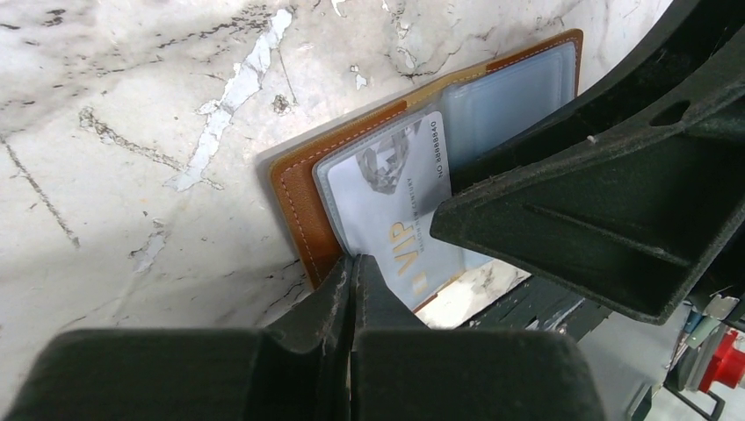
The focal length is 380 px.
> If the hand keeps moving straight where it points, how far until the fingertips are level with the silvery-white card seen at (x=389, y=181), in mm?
20 mm forward.
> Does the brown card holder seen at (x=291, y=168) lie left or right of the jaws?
Should be left.
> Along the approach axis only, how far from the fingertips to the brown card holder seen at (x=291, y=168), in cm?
That'd be 0.9 cm.
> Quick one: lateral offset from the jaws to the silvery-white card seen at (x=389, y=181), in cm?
It comes to 1.2 cm to the right.
